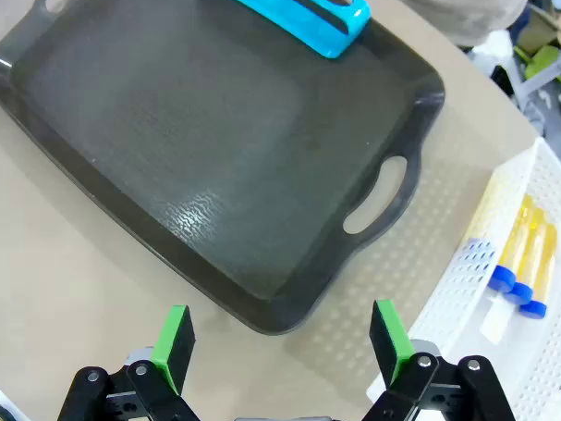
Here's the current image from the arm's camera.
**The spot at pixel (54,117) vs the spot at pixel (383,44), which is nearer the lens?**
That's the spot at pixel (54,117).

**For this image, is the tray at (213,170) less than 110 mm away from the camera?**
No

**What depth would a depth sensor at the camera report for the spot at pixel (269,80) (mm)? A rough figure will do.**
Around 283 mm.

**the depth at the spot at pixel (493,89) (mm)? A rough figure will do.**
Estimated at 337 mm.

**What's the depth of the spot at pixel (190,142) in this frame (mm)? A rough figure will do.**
Roughly 262 mm from the viewpoint.

